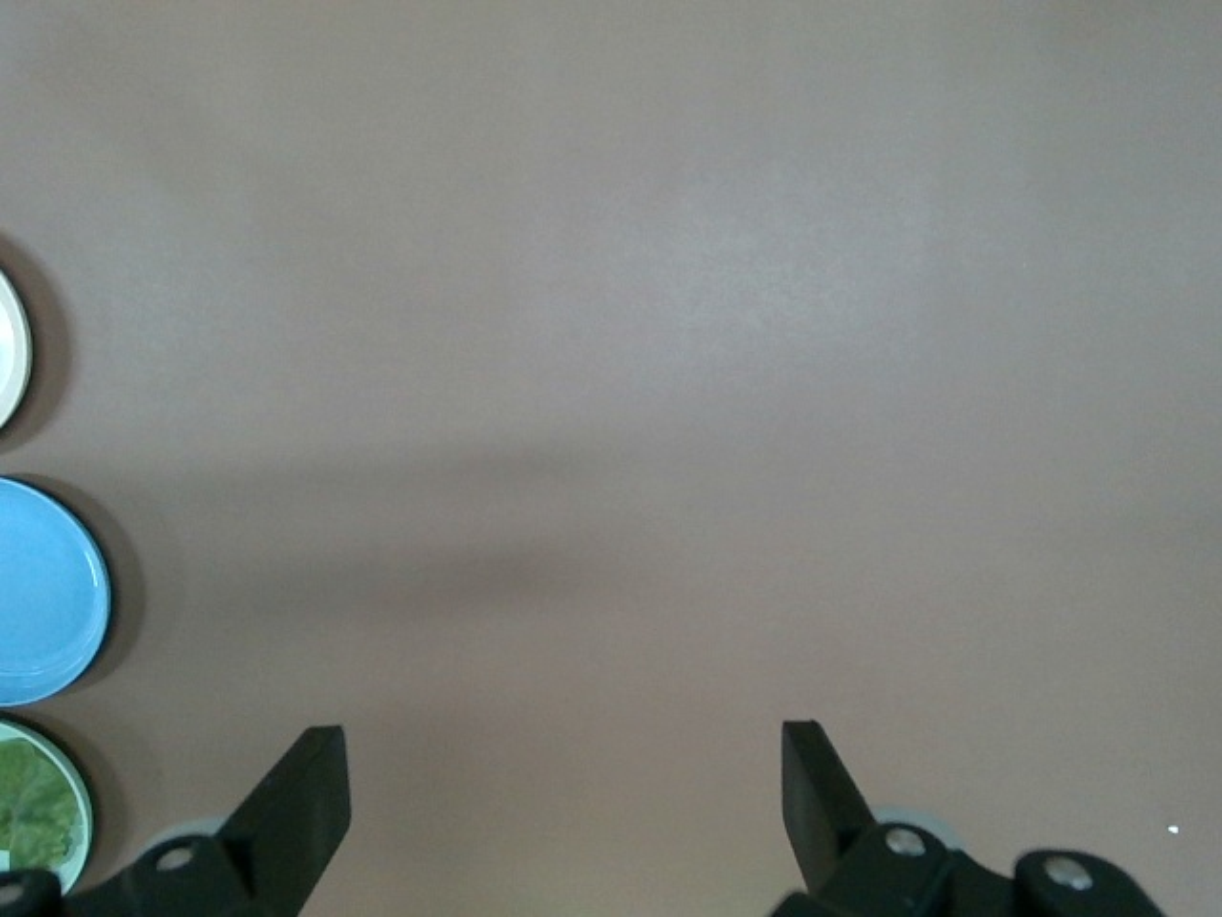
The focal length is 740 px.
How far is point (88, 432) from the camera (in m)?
0.61
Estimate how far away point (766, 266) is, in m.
0.59
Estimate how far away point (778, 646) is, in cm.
63.0
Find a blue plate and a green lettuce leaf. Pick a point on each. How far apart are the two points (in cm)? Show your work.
Blue plate: at (52, 568), depth ≈ 62.1 cm
Green lettuce leaf: at (41, 812), depth ≈ 63.9 cm
Difference in the image plane ≈ 21.7 cm
Depth difference = 63.9 - 62.1 = 1.8 cm
Distance = sqrt(difference in the image plane^2 + depth difference^2) = sqrt(21.7^2 + 1.8^2) = 21.8 cm
